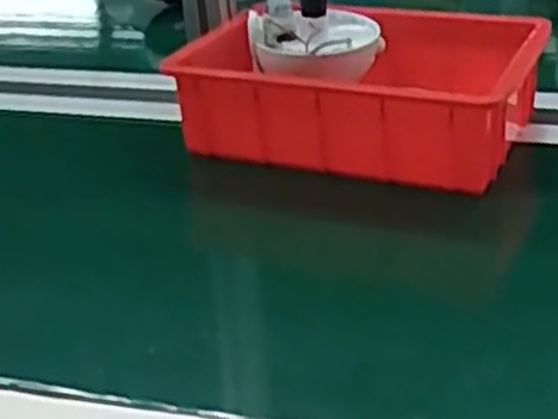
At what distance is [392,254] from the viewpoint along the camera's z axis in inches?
31.00

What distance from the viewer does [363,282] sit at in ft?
2.622

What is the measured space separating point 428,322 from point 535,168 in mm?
167

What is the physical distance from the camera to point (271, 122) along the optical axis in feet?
2.353

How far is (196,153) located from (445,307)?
259 millimetres

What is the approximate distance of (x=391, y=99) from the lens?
0.680 m

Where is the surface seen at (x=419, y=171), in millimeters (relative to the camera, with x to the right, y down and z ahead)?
(106, -29, 679)

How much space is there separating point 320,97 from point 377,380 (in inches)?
11.26

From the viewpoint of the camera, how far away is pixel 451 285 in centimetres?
79.7

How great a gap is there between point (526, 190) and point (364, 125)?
0.183 meters

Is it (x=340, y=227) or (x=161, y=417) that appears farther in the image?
(x=340, y=227)

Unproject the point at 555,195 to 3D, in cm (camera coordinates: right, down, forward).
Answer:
(23.5, -1.2, 75.8)

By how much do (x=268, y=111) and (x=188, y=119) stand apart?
3.17 inches

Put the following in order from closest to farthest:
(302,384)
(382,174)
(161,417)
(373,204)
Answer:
1. (161,417)
2. (382,174)
3. (373,204)
4. (302,384)

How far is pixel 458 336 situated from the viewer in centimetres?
80.9

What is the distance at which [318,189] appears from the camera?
0.759 meters

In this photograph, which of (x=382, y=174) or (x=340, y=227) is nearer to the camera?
(x=382, y=174)

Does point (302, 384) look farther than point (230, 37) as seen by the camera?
Yes

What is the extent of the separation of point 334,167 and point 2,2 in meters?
0.879

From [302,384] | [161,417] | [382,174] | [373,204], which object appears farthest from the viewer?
[302,384]

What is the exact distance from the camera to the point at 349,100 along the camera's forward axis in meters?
0.691

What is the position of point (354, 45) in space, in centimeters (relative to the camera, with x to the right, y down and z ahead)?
(6.5, -14.1, 77.6)

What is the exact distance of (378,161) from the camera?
27.19 inches
